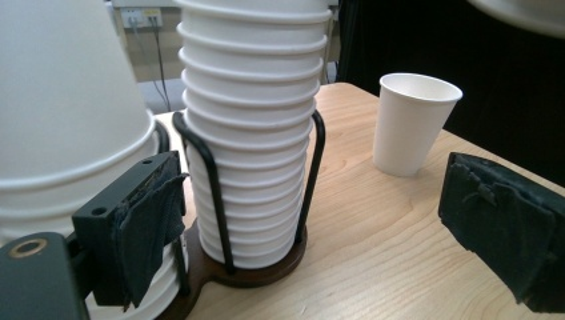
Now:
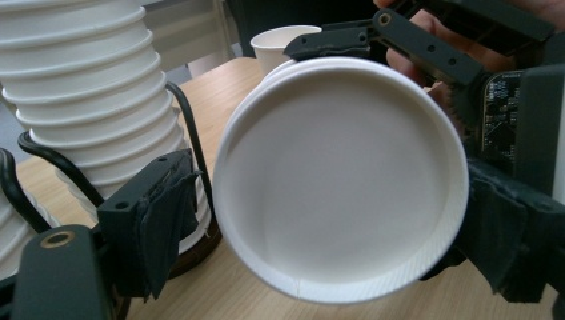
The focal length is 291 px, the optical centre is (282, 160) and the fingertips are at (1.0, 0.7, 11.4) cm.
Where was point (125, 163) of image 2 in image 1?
[255, 173]
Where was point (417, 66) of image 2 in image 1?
out of view
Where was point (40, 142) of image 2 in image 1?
[193, 128]
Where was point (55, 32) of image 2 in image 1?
[261, 45]
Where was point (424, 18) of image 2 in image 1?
out of view
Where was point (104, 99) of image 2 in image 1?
[267, 112]
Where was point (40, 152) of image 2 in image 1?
[190, 138]
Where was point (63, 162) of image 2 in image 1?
[206, 153]
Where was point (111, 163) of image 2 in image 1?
[244, 169]
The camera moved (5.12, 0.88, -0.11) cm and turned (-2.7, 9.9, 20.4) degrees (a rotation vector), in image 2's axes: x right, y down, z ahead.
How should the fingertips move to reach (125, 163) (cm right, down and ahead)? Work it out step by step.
Match in image 1: (255, 173)
Lens distortion: small
With the camera's turn undone = (255, 173) rotated by (2.7, -9.9, -20.4) degrees = (208, 178)
Parallax in x = 208 - 125 = 83 px
Pixels from centre = 208 - 282 = -74 px
Depth = (focal length * move right - pixels from centre * move ahead) / parallax = (291 * 5.12 - (-74) * (-0.11)) / 83 = (1489.92 - 8.14) / 83 = 1481.78 / 83 = 17.9 cm
Right of the camera = (x - centre x) * depth / focal length = (125 - 282) * 17.9 / 291 = -9.7 cm
Down from the camera = (y - centre y) * depth / focal length = (163 - 160) * 17.9 / 291 = 0.2 cm
From the fingertips = (right, down, depth) - fingertips = (-9.7, 0.2, 17.9) - (1.0, 0.7, 11.4) = (-10.7, -0.5, 6.5) cm
Between the fingers? no
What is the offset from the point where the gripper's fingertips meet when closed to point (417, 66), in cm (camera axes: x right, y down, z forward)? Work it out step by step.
Match in image 1: out of view, so can't triangulate
Depth ≈ 12.8 cm
Right of the camera = (x - centre x) * depth / focal length = (417 - 282) * 12.8 / 291 = 5.9 cm
Down from the camera = (y - centre y) * depth / focal length = (66 - 160) * 12.8 / 291 = -4.1 cm
From the fingertips = (right, down, depth) - fingertips = (5.9, -4.1, 12.8) - (1.0, 0.7, 11.4) = (4.9, -4.8, 1.4) cm
Between the fingers? no
